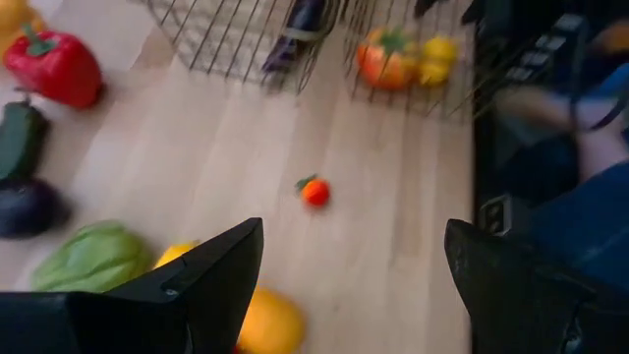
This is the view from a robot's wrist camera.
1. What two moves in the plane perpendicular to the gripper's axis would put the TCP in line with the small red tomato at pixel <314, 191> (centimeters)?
left 1.4; down 7.4
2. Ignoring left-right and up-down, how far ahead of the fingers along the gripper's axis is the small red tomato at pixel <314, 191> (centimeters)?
22.5
